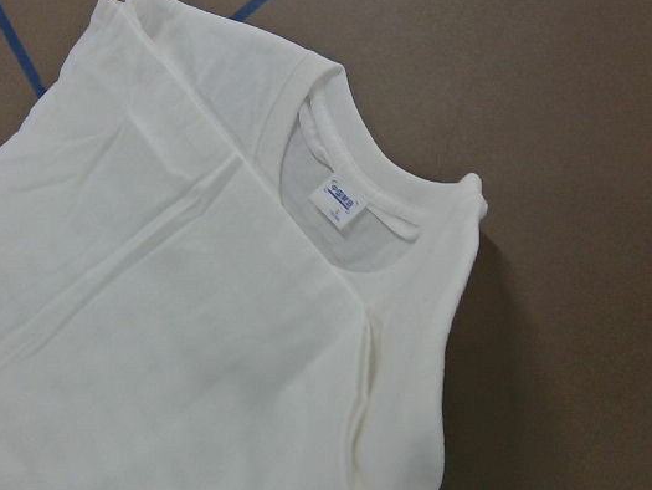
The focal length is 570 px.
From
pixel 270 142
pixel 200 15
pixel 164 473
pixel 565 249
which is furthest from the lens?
pixel 200 15

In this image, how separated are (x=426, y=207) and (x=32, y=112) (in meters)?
0.33

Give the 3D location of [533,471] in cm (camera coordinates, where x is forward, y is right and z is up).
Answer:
(28.5, 10.4, -11.4)

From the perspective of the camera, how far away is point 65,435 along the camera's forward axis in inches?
14.86

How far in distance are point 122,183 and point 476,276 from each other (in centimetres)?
25.6

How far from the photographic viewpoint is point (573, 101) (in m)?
0.33

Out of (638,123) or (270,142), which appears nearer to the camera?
(638,123)

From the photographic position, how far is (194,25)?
0.43 metres

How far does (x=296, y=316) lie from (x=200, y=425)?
3.46 inches

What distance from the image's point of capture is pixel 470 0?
362 mm

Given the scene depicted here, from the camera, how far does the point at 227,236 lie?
0.37 metres

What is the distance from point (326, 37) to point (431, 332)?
252mm

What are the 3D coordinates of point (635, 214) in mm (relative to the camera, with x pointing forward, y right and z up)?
(299, 163, 16)

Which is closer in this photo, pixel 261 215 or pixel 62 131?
pixel 261 215

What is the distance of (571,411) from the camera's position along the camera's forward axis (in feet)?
0.94

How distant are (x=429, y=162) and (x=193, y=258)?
0.16 m

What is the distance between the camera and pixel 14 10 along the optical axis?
0.51 m

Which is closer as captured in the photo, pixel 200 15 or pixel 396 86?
pixel 396 86

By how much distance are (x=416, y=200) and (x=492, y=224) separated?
0.05m

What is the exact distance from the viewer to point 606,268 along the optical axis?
0.30m

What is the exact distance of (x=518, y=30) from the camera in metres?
0.35

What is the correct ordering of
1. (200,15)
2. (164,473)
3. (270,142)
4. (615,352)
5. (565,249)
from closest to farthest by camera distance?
1. (615,352)
2. (565,249)
3. (164,473)
4. (270,142)
5. (200,15)

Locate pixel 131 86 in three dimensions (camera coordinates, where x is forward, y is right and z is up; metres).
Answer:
(0.433, -0.145, 0.118)
